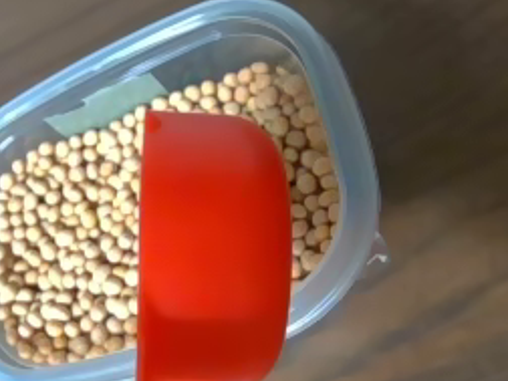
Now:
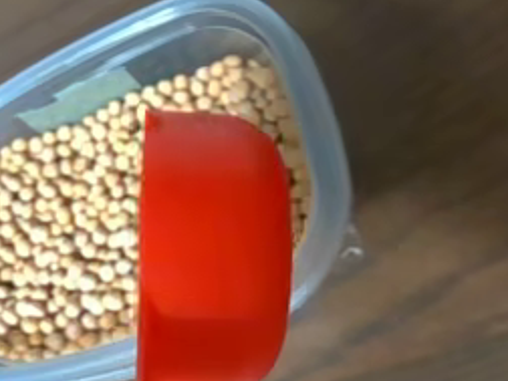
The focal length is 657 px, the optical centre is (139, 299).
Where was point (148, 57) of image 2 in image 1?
[175, 63]
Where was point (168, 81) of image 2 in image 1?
[195, 87]
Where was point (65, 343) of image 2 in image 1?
[89, 347]
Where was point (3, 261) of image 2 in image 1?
[28, 264]
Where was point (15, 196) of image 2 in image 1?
[40, 200]
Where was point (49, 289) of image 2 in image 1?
[74, 292]
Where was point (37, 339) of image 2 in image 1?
[61, 343]
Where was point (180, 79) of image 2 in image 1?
[207, 85]
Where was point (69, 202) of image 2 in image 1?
[94, 206]
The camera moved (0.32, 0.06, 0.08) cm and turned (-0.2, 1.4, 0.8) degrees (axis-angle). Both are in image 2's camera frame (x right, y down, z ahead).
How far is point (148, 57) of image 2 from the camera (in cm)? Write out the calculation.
Match in image 1: (175, 63)
Lens distortion: small
Without the rotation = (175, 63) rotated by (0.2, -1.4, -0.8) degrees = (156, 60)
Shift in x = 156 - 148 = 8 px, too small to triangulate
Estimated depth: about 23.7 cm
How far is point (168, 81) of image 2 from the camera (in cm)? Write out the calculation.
Match in image 1: (195, 87)
Lens distortion: small
Without the rotation = (195, 87) rotated by (0.2, -1.4, -0.8) degrees = (176, 84)
Shift in x = 176 - 168 = 8 px, too small to triangulate
Estimated depth: about 24.7 cm
